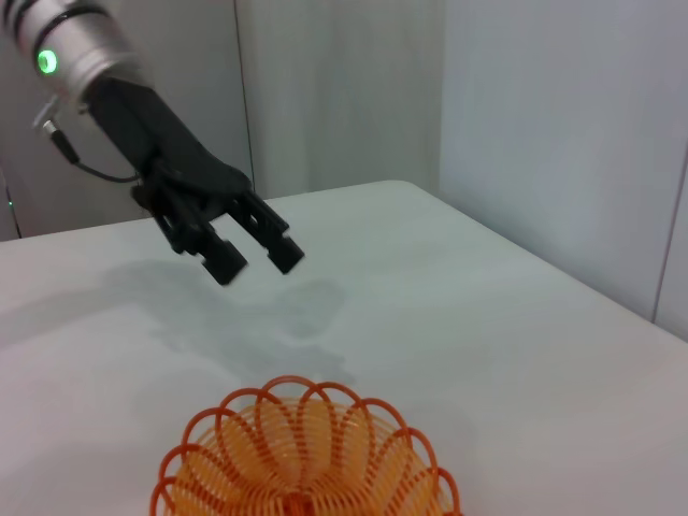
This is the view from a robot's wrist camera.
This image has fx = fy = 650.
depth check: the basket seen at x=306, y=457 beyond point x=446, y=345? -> No.
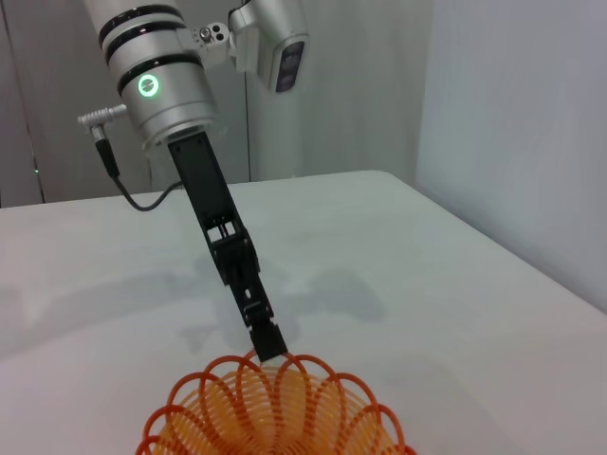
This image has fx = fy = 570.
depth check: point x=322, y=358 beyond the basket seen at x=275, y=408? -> Yes.
